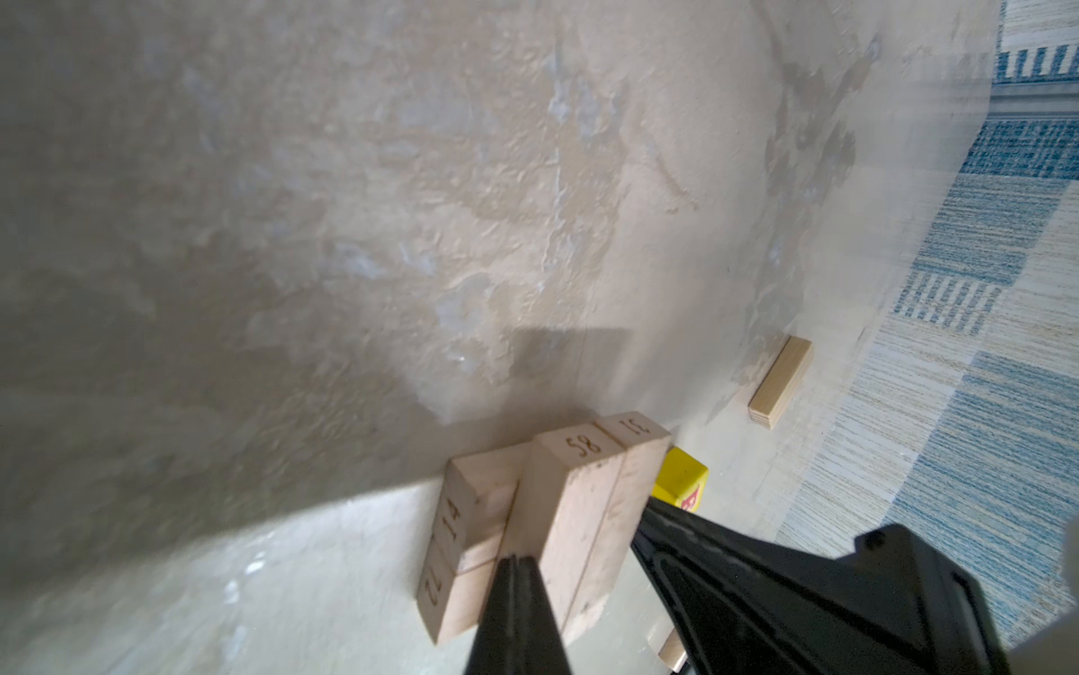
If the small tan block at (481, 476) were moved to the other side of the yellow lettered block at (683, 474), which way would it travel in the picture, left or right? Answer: right
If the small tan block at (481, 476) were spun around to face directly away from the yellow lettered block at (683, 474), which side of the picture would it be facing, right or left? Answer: left
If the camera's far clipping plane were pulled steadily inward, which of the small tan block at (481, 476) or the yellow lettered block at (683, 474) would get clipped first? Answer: the yellow lettered block
